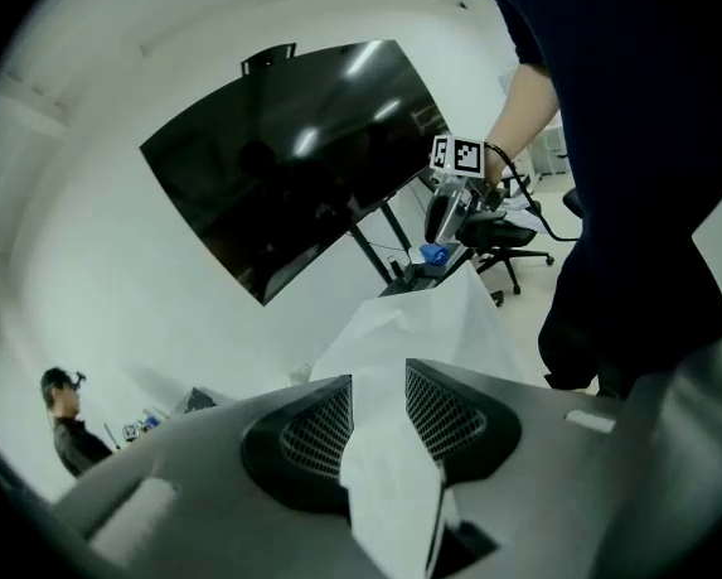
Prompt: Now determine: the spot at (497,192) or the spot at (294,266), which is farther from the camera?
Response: The spot at (294,266), by depth.

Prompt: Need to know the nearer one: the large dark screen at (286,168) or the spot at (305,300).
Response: Pretty sure it's the large dark screen at (286,168).

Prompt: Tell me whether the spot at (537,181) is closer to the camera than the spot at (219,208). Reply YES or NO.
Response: NO

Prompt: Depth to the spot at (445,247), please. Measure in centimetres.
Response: Roughly 87.1 cm.

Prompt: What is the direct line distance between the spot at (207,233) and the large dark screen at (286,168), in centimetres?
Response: Looks like 32.8 cm.

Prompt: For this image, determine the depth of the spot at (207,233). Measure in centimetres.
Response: Roughly 49.4 cm.

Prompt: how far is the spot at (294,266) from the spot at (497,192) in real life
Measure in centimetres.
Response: It's about 61.4 cm.

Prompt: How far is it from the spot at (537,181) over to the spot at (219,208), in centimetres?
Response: I'd say 331.2 cm.

